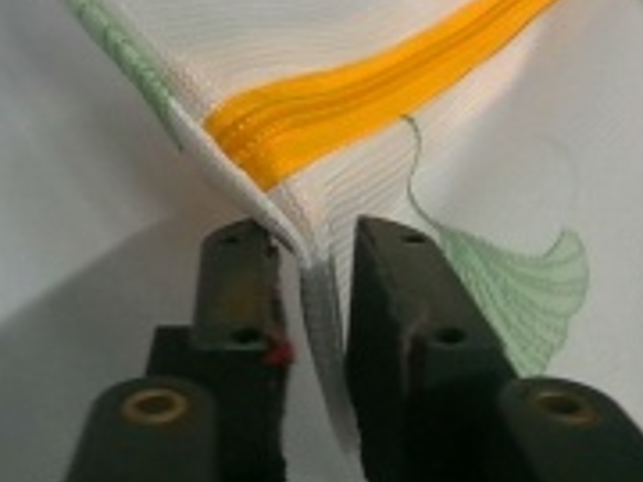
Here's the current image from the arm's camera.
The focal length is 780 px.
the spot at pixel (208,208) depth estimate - 128 mm
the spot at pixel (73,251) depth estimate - 107 mm
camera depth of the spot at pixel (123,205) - 115 mm
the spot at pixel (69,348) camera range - 110 mm
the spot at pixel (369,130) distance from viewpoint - 162 mm
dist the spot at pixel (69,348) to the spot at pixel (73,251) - 15 mm
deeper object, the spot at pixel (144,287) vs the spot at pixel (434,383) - the spot at pixel (144,287)
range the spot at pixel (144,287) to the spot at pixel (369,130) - 68 mm
